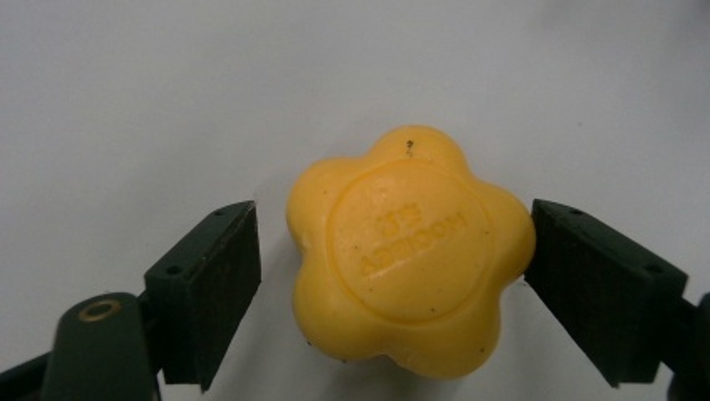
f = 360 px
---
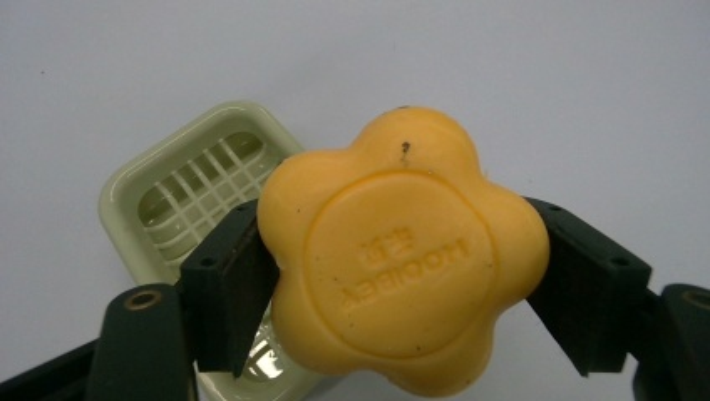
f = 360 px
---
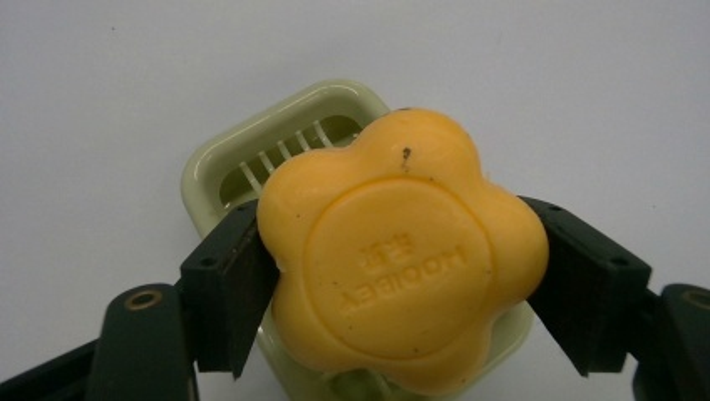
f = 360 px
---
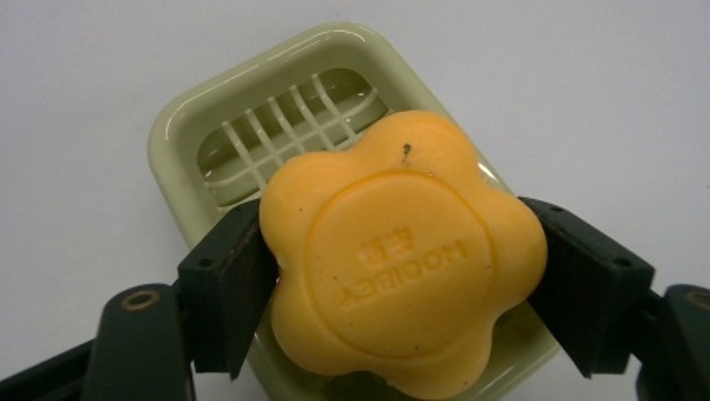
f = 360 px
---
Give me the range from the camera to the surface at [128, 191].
Approximately 136 millimeters
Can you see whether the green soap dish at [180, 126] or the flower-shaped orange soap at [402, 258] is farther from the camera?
The green soap dish
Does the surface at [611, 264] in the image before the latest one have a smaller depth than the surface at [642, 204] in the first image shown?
Yes
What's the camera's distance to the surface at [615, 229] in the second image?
Approximately 177 millimeters
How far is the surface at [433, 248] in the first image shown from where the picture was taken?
Approximately 84 millimeters
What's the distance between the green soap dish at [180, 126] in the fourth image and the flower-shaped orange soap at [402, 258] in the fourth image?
Approximately 84 millimeters
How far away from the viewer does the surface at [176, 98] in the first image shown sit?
Approximately 137 millimeters
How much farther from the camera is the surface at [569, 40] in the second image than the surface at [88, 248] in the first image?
101 millimeters
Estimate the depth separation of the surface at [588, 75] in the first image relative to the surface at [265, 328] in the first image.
Approximately 23 millimeters
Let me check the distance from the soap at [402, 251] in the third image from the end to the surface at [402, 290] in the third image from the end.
Approximately 7 millimeters
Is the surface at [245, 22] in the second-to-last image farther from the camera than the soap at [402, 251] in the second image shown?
Yes
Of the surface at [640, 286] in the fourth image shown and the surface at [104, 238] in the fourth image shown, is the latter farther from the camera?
Yes
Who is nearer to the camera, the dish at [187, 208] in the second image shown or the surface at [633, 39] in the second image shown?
The dish at [187, 208] in the second image shown
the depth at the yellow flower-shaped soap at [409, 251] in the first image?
Approximately 84 millimeters
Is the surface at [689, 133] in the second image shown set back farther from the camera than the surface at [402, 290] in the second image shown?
Yes
